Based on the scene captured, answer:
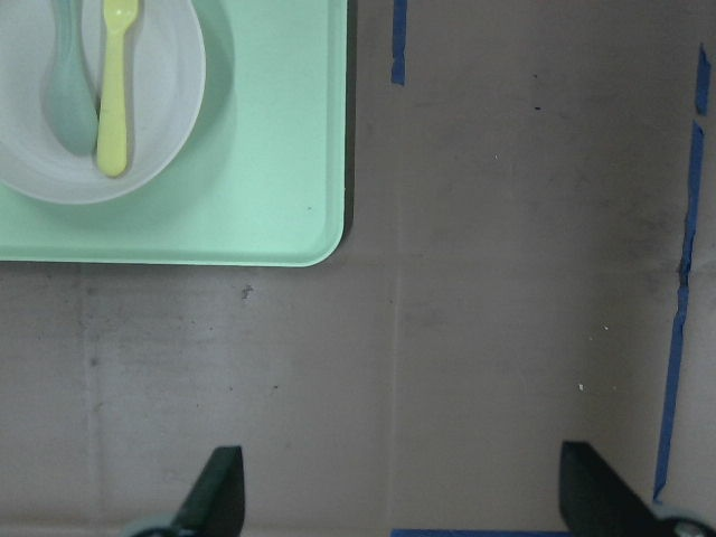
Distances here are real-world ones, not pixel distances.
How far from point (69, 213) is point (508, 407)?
384 mm

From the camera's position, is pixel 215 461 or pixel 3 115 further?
pixel 3 115

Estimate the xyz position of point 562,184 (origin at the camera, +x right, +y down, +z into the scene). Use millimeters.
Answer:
(158, -68, 406)

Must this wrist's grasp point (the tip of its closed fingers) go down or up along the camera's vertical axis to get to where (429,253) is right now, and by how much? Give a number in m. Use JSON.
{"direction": "up", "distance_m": 0.071}

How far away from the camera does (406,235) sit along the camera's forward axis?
410 millimetres

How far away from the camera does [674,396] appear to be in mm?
432

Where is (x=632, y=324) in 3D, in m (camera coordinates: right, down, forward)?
(0.223, 0.045, 0.423)

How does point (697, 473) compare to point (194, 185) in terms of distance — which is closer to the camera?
point (194, 185)

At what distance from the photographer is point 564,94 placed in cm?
39.7

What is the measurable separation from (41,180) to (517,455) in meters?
0.440

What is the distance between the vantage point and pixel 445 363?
42.5cm

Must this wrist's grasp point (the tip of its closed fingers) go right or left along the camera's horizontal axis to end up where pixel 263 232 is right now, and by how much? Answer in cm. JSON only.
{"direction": "left", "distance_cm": 8.7}

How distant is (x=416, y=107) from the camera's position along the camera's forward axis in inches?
15.63

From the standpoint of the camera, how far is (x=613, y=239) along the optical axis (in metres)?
0.413

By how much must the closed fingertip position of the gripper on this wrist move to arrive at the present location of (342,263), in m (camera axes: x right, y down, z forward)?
(-0.025, -0.063, 0.252)

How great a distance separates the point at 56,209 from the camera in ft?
1.315

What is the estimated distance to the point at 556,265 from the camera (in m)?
0.415

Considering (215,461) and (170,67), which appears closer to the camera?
(215,461)

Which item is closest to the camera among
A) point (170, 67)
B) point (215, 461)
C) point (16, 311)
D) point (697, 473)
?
point (215, 461)

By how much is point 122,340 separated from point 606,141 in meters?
0.414

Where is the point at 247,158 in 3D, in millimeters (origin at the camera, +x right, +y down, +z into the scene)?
(-86, -86, 399)

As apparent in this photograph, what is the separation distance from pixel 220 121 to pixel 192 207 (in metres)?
0.069

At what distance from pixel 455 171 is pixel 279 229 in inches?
5.71

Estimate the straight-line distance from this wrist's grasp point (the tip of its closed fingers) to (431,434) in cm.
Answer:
28.9

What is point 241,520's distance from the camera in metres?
0.145

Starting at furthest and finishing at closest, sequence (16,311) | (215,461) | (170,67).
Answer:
(16,311), (170,67), (215,461)

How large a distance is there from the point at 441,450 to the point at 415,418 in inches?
1.40
